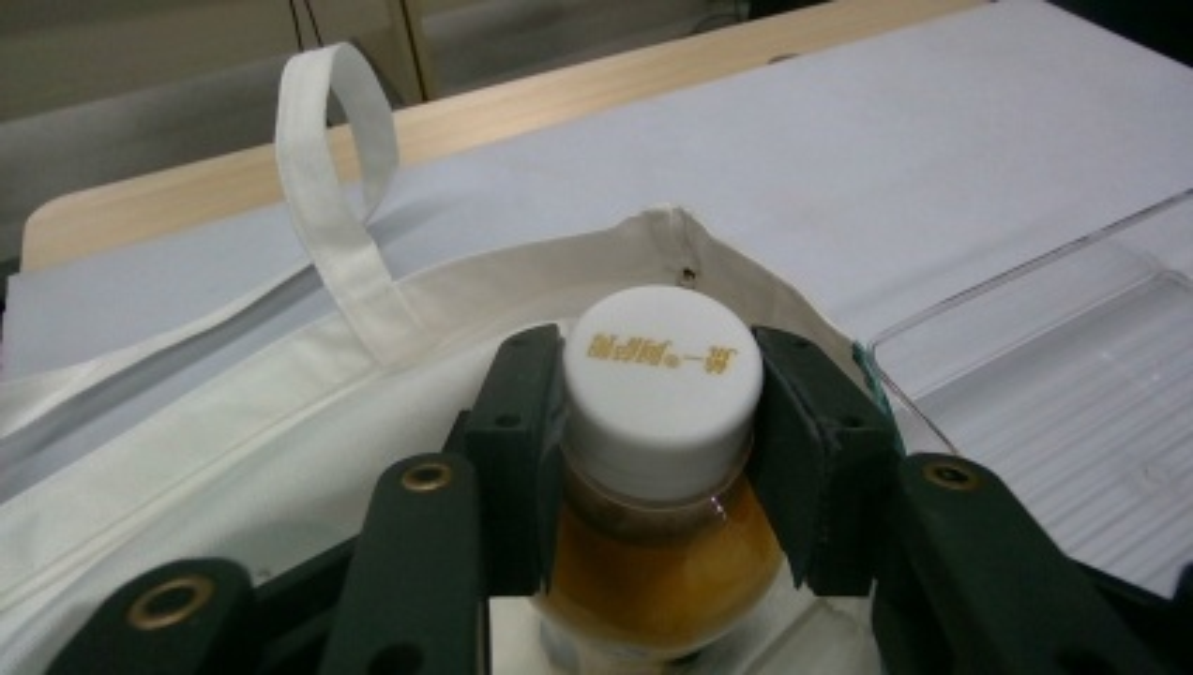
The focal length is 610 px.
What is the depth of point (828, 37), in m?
0.519
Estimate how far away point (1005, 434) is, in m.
0.267
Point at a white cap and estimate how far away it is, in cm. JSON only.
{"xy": [662, 369], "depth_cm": 9.2}
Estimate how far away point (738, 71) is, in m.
0.483
